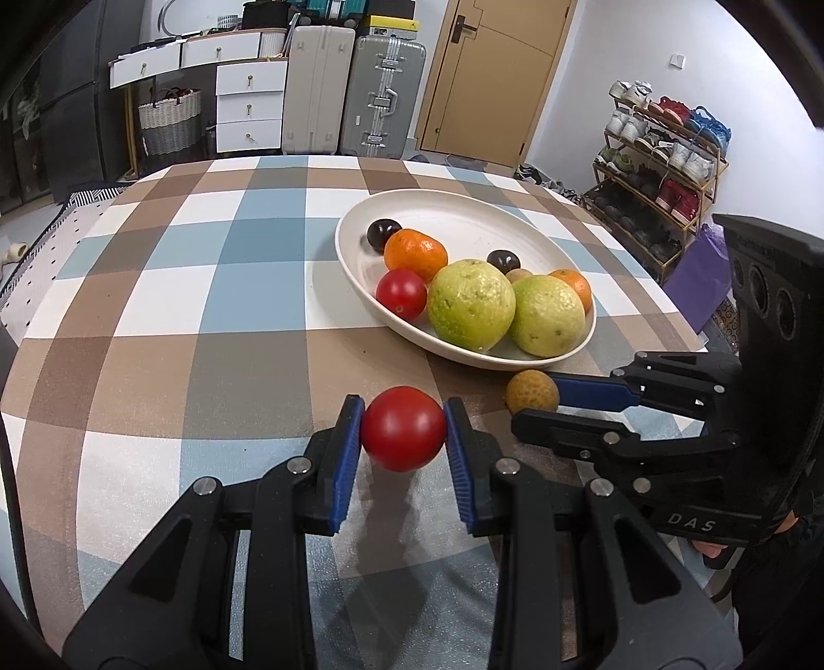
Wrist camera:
Question: If a sheet were pulled sideways across the picture so it covered the small brown round fruit at (530,391) before the red tomato at (403,436), which side would it come from, right or left?
Answer: right

Question: To tow the small brown round fruit at (530,391) farther from the red tomato at (403,436), which way should the robot drag it, left or right?
Answer: right

